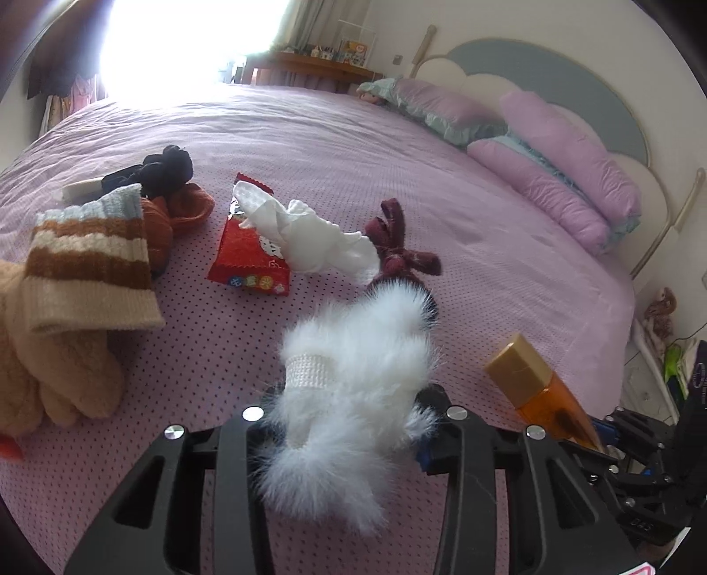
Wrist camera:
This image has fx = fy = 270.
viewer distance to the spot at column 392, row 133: 681mm
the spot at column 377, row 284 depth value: 164mm
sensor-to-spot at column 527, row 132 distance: 648mm
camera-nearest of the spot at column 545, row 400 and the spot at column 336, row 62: the spot at column 545, row 400
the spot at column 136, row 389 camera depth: 89mm
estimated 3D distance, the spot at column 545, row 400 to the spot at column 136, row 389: 211mm
